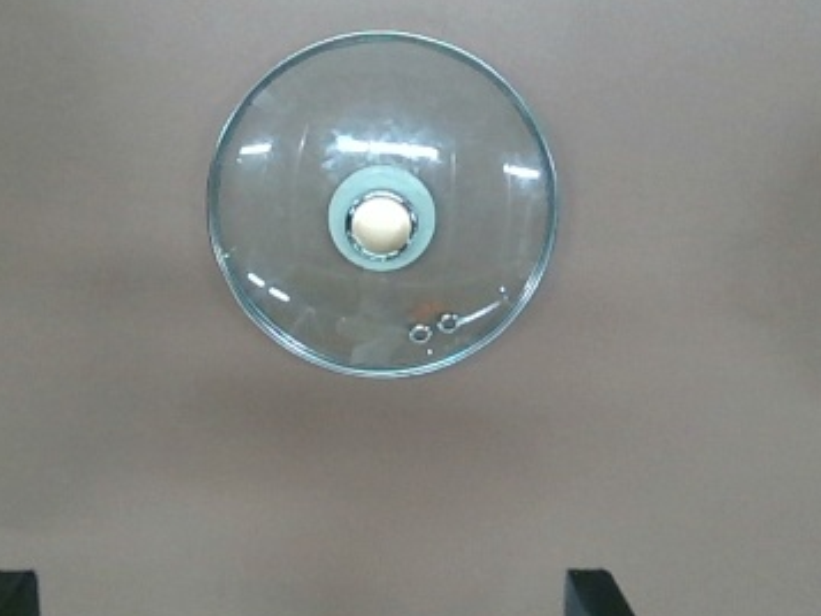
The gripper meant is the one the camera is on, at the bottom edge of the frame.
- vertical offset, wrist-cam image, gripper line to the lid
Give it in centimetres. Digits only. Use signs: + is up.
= +5.7
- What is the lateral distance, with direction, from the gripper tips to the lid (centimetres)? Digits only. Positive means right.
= +2.3
